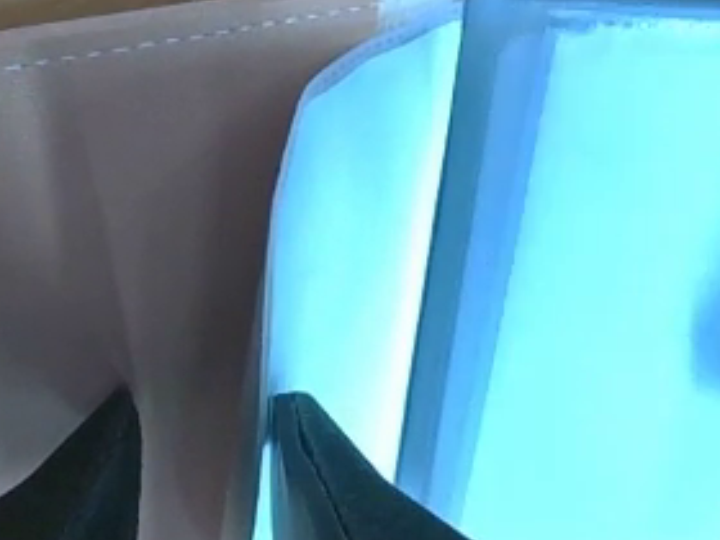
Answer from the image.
Input: how far away is the surface at (343,209) from the camera in this shot
(1) 103 cm (2) 29 cm (3) 55 cm (4) 15 cm
Output: 4
Input: Tell me the distance between the camera and the surface at (415,279).
(1) 17 cm (2) 12 cm (3) 6 cm (4) 8 cm
Output: 1
Input: Need depth of the surface at (348,477) from the camera.
(1) 21 cm (2) 11 cm (3) 40 cm (4) 78 cm
Output: 2
